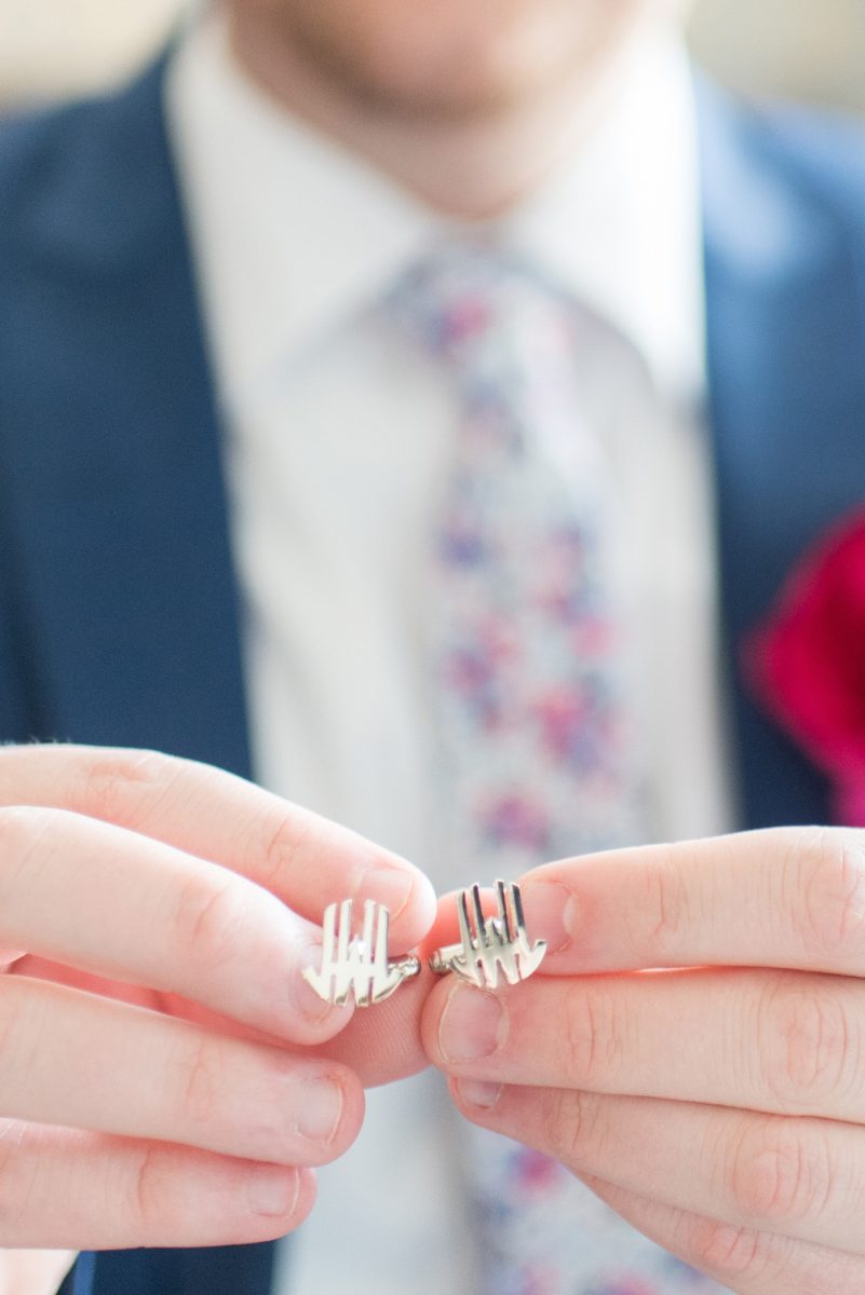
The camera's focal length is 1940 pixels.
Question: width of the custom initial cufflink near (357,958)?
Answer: 17mm

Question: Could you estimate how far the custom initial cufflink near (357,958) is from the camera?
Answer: 308mm

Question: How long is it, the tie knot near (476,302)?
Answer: 44mm

